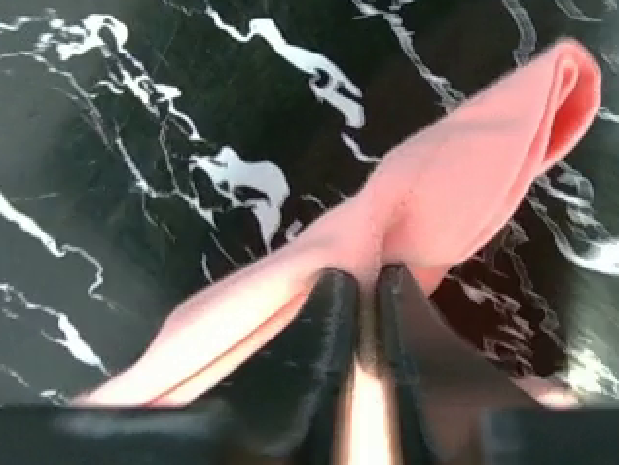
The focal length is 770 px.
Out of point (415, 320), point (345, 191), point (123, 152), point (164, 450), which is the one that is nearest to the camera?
point (164, 450)

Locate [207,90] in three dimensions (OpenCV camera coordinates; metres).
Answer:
(-0.037, -0.053, 0.283)

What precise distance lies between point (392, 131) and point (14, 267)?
0.187 metres

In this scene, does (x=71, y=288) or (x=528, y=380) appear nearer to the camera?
(x=528, y=380)

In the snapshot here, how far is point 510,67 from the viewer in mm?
245

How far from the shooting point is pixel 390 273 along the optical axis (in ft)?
0.450

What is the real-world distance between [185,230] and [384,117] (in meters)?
0.098

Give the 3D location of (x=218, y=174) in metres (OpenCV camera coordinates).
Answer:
(-0.034, -0.023, 0.297)

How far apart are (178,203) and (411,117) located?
103 millimetres

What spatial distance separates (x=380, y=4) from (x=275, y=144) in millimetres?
66

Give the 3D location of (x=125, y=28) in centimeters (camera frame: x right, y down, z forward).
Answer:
(-6.7, -7.5, 28.2)

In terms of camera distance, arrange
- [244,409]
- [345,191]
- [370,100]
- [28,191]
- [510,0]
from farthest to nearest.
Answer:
[28,191] > [345,191] > [370,100] > [510,0] > [244,409]

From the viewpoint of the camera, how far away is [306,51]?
10.40 inches

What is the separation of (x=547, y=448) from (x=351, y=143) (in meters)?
0.245

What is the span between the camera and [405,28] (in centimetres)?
25.0

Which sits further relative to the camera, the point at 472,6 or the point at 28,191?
the point at 28,191

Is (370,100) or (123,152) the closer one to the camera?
(370,100)

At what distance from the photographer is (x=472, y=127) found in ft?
0.578

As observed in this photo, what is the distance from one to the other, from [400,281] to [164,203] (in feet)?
0.644

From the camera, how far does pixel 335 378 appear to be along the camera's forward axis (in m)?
0.091

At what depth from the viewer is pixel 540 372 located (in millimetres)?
293

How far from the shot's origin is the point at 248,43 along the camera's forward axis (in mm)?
270

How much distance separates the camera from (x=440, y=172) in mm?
181
